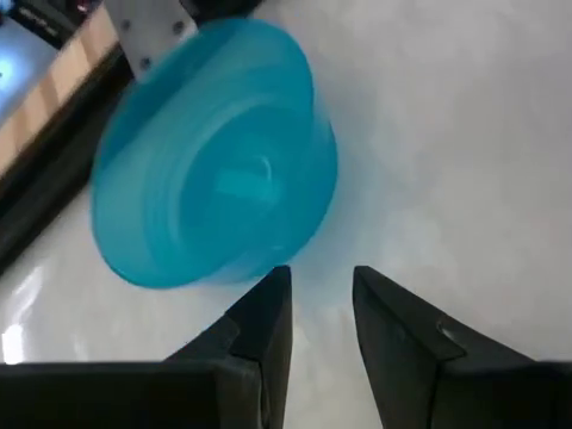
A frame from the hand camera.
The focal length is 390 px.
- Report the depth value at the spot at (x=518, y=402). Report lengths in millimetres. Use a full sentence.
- The spot at (x=518, y=402) appears at a camera distance of 41 millimetres.
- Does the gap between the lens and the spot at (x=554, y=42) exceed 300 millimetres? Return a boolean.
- false
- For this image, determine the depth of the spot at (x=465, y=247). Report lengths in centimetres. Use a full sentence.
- The spot at (x=465, y=247) is at a depth of 13.2 centimetres.
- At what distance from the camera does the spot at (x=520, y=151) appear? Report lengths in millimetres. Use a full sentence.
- Relative to the camera, the spot at (x=520, y=151) sits at a depth of 132 millimetres.
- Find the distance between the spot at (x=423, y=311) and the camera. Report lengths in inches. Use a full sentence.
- The z-distance from the camera to the spot at (x=423, y=311) is 3.0 inches.
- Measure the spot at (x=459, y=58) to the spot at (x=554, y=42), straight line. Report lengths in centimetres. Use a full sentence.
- A string stretched from the spot at (x=459, y=58) to the spot at (x=554, y=42) would measure 3.2 centimetres.
